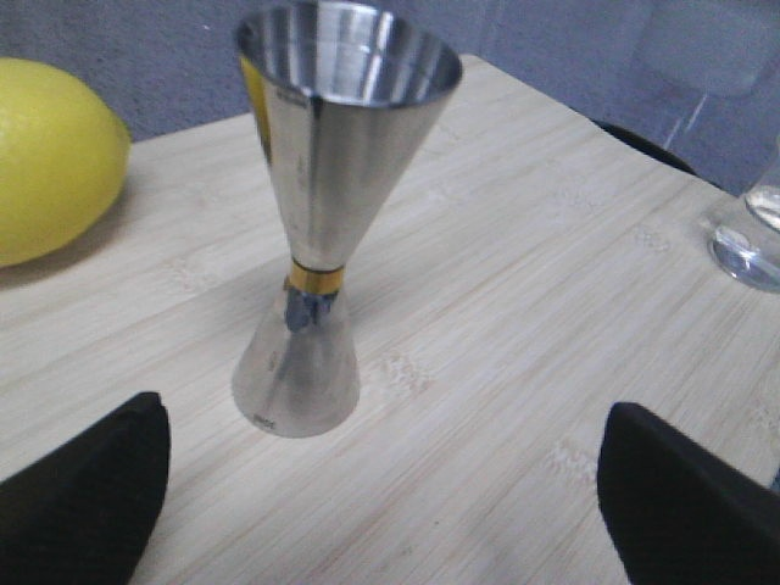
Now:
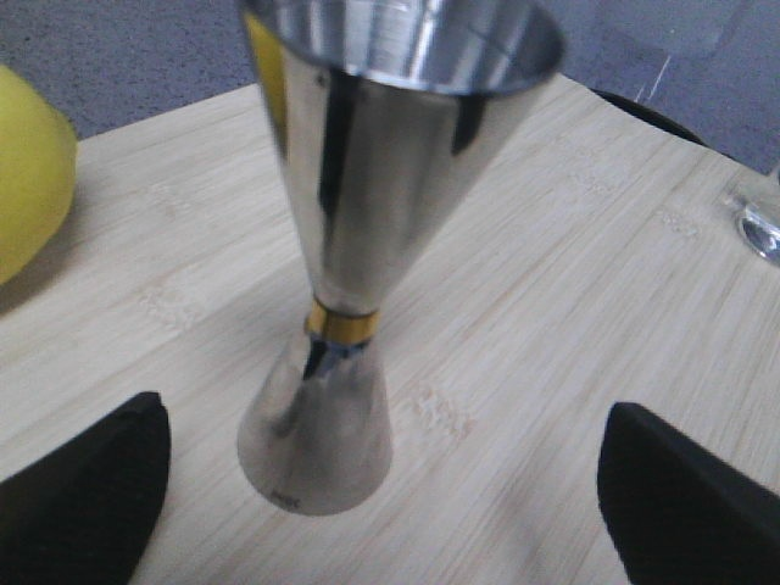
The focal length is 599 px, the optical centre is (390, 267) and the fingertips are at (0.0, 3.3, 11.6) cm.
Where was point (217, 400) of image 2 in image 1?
[220, 347]
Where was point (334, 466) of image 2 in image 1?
[304, 395]
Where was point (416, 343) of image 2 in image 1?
[394, 318]
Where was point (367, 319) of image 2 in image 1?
[333, 274]
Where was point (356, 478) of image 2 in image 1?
[323, 409]
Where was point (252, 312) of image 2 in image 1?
[258, 284]
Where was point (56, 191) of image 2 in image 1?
[109, 179]
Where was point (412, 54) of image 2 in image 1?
[365, 80]
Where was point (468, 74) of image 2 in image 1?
[402, 93]
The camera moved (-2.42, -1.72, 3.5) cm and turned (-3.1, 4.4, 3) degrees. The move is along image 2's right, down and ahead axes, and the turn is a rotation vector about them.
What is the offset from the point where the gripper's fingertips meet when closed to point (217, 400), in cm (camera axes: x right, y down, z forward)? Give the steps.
Match in image 1: (220, 347)
Lens distortion: small
Without the rotation = (220, 347) rotated by (3.1, -4.4, -3) degrees = (174, 326)
Parallax in y = 326 − 400 = -74 px
Pixels from centre = 326 − 267 = 59 px
Depth = (focal length × move down − pixels from centre × move ahead) / parallax = (599 × (-1.72) − 59 × 3.5) / (-74) = (-1030.28 − 206.5) / (-74) = -1236.78 / (-74) = 16.7 cm
Right of the camera = (x − centre x) × depth / focal length = (217 − 390) × 16.7 / 599 = -4.8 cm
Down from the camera = (y − centre y) × depth / focal length = (400 − 267) × 16.7 / 599 = 3.7 cm
Offset = (right, down, depth) − fingertips = (-4.8, 3.7, 16.7) − (0.0, 3.3, 11.6) = (-4.8, 0.4, 5.1) cm
Would the fingertips close on that exact spot? no
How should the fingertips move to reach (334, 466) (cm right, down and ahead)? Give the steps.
Match in image 1: (304, 395)
Lens distortion: small
Without the rotation = (304, 395) rotated by (3.1, -4.4, -3) degrees = (264, 368)
Parallax in y = 368 − 466 = -98 px
Pixels from centre = 368 − 267 = 101 px
Depth = (focal length × move down − pixels from centre × move ahead) / parallax = (599 × (-1.72) − 101 × 3.5) / (-98) = (-1030.28 − 353.5) / (-98) = -1383.78 / (-98) = 14.1 cm
Right of the camera = (x − centre x) × depth / focal length = (334 − 390) × 14.1 / 599 = -1.3 cm
Down from the camera = (y − centre y) × depth / focal length = (466 − 267) × 14.1 / 599 = 4.7 cm
Offset = (right, down, depth) − fingertips = (-1.3, 4.7, 14.1) − (0.0, 3.3, 11.6) = (-1.3, 1.4, 2.5) cm
Would the fingertips close on that exact spot? no
